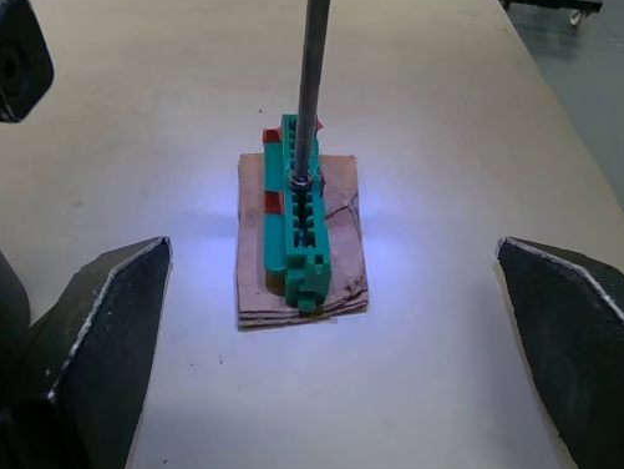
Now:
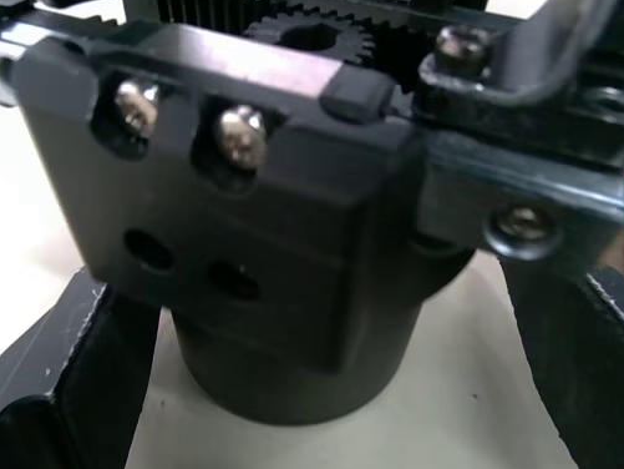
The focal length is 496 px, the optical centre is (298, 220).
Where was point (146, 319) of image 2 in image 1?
on the gripper
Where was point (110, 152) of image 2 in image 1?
out of view
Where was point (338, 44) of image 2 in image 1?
out of view
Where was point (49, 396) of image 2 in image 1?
on the gripper
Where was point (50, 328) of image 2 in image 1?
on the gripper
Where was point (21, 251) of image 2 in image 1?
out of view
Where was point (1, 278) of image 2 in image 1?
out of view
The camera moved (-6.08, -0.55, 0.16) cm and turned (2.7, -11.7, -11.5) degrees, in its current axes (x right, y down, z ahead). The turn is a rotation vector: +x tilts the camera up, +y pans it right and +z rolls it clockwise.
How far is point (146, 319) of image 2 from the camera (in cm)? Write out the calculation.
In image 1: it moves with the camera, so can't triangulate
Depth ≈ 8.2 cm
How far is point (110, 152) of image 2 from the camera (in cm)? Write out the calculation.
In image 1: out of view, so can't triangulate
Depth ≈ 4.7 cm
